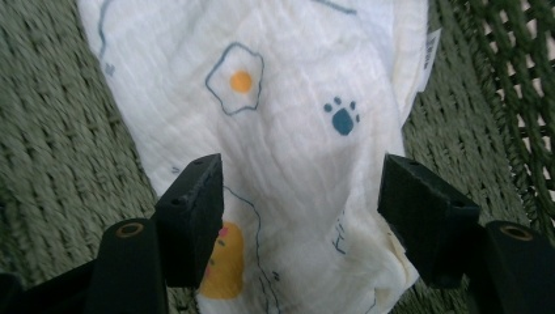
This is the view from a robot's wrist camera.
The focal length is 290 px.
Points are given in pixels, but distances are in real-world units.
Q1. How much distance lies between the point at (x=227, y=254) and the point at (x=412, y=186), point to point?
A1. 8.7cm.

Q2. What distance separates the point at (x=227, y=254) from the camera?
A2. 13.1cm.

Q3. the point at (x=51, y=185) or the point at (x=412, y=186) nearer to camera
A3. The point at (x=412, y=186).

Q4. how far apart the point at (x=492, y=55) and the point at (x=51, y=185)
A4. 23.3cm.

